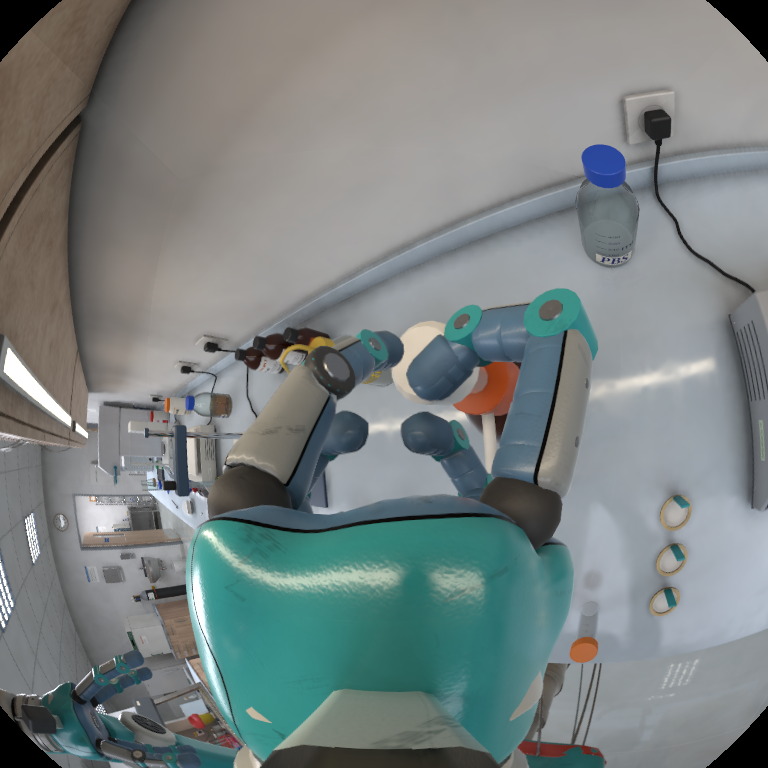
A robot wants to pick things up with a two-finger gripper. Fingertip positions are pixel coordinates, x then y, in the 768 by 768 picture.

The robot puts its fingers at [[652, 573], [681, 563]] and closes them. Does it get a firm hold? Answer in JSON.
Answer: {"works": false, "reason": "misses"}

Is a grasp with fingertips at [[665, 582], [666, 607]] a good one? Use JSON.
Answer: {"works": true}

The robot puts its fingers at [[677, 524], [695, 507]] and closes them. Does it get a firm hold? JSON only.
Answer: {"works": false, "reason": "slips"}

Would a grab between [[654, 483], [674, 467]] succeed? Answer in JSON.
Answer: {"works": false, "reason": "misses"}

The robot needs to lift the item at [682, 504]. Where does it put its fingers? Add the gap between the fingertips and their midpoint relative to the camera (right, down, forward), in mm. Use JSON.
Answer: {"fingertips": [[679, 514], [694, 491]], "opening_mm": 35, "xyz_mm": [377, 149, 218]}

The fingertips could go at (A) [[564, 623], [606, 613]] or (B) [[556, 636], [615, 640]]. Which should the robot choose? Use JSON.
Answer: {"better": "B", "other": "slips"}

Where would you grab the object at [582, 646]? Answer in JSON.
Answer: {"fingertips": [[565, 639], [606, 637]]}

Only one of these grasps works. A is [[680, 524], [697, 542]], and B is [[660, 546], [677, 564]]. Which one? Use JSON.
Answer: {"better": "B", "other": "misses"}

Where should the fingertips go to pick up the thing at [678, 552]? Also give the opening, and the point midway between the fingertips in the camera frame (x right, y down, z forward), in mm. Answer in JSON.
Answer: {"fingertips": [[654, 587], [689, 538]], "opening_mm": 81, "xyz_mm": [373, 233, 210]}

